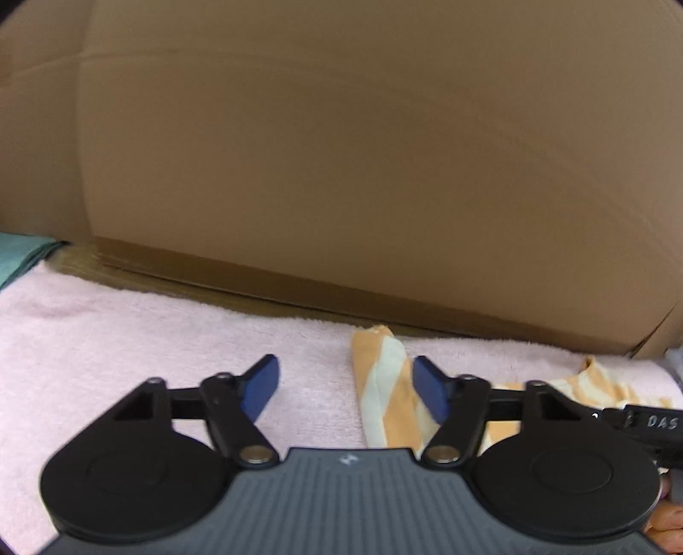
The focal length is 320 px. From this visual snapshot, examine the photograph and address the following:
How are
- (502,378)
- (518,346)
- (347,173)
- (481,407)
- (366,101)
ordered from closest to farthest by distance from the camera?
(481,407)
(366,101)
(347,173)
(502,378)
(518,346)

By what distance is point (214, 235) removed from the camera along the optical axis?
0.19 meters

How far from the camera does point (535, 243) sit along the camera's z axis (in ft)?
0.66

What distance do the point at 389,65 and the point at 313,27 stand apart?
0.04m

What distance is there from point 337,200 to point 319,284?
0.06 meters

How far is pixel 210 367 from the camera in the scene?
15.3 centimetres

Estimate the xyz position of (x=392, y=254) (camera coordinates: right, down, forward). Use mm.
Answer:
(28, -19, 207)

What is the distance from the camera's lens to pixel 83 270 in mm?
178

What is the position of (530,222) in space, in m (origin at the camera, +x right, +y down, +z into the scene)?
(0.124, -0.042, 0.191)

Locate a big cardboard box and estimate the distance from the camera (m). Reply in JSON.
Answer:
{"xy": [342, 150], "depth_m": 0.164}

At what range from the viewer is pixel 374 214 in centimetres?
18.9

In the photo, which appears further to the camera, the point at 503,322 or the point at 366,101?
the point at 503,322

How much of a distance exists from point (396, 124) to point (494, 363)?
17.5 cm

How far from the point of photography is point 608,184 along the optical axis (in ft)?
0.55

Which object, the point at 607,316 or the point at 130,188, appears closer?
the point at 130,188

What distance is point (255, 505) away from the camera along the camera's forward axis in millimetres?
45

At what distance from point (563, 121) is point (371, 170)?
0.13 meters

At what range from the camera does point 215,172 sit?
0.550 feet

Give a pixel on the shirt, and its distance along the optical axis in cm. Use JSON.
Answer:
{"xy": [384, 384], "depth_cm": 16.1}
